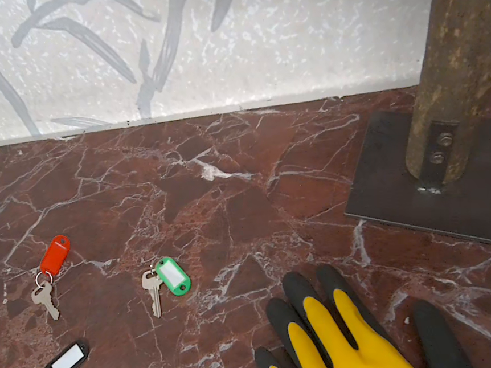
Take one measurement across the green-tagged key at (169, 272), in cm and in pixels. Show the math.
True size ~ 4.5 cm
Edge pixels: (159, 260), (186, 292)
Apparent size = sqrt((186 - 159)**2 + (292 - 260)**2) = 42 px
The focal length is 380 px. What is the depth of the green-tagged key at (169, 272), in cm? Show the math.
Depth = focal length * true size / apparent size = 380 * 4.5 / 42 = 40.7 cm
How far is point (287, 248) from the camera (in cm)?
38.6
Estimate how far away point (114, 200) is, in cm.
48.9
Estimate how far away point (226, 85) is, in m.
0.54
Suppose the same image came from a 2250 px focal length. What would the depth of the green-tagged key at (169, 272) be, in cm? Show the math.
Depth = focal length * true size / apparent size = 2250 * 4.5 / 42 = 241.1 cm
